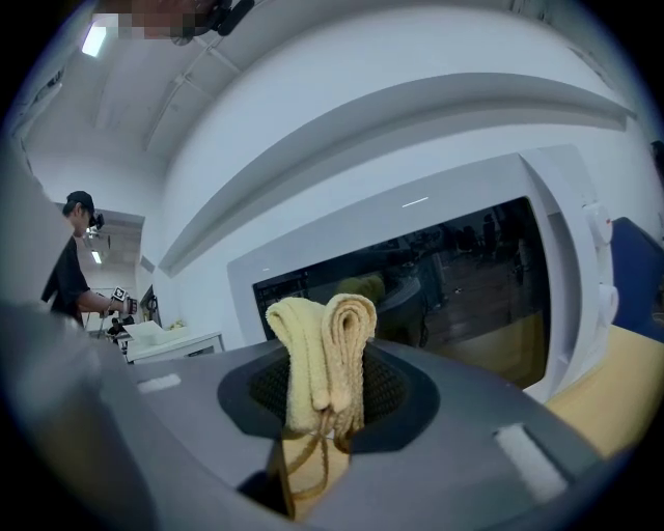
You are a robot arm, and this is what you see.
> For the log: distance between pixel column 195, row 339 and pixel column 231, row 193? Report lengths in millimeters. Just the number.
881
> How far does pixel column 267, row 163 lie from the point of view of this shot? Report lengths in millimeters. Just the number.
599
> Depth reading at pixel column 452, row 224? Report lengths in millimeters. Just the number.
93
> Find the depth of pixel column 354, row 365. Report lengths in millimeters. Just the number.
79
